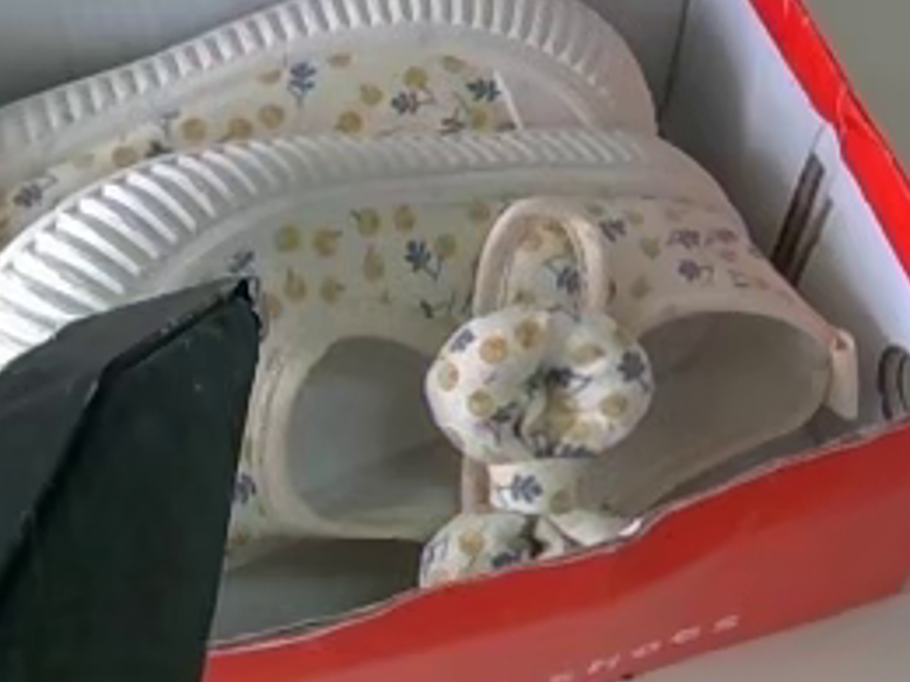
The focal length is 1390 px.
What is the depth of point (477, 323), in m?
0.221
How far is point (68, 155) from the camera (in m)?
0.245
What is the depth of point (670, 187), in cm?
26.6
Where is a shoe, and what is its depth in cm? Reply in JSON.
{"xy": [362, 243], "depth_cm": 22.8}
